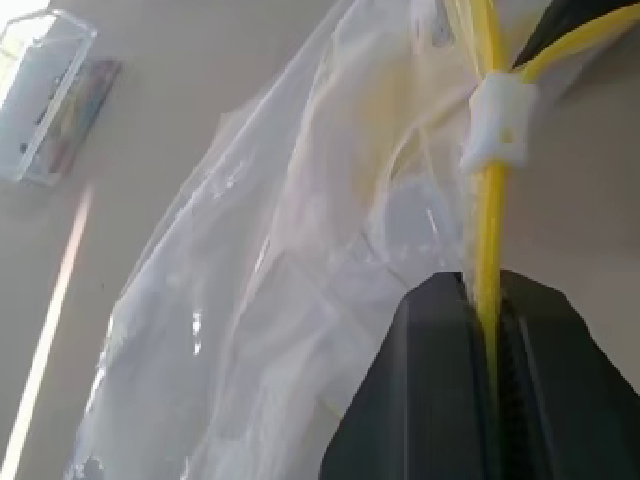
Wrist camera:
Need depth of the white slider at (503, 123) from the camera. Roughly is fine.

9 cm.

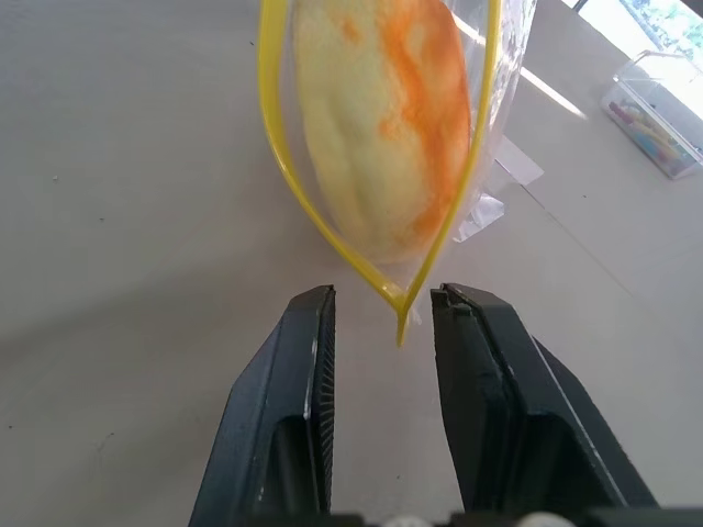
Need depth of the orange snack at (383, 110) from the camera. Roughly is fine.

10 cm.

